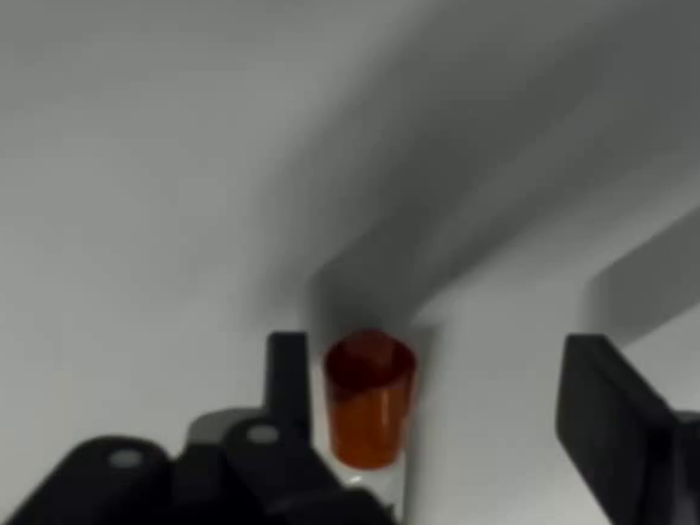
The estimate for the length of the orange cap near (369, 363) is 3.0 centimeters.
The orange cap near (369, 363) is roughly 1.7 centimeters across.
